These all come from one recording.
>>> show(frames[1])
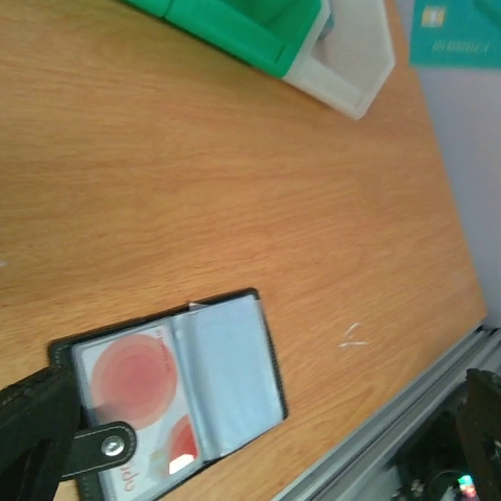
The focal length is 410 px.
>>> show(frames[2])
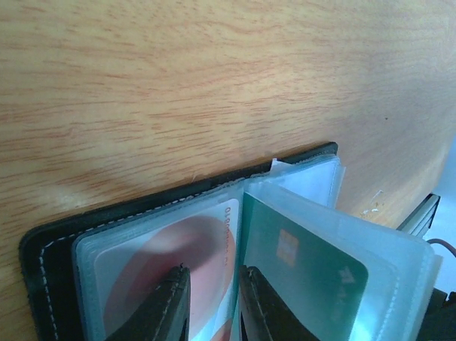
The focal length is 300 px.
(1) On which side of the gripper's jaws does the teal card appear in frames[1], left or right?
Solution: Right
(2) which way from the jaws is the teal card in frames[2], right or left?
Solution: Right
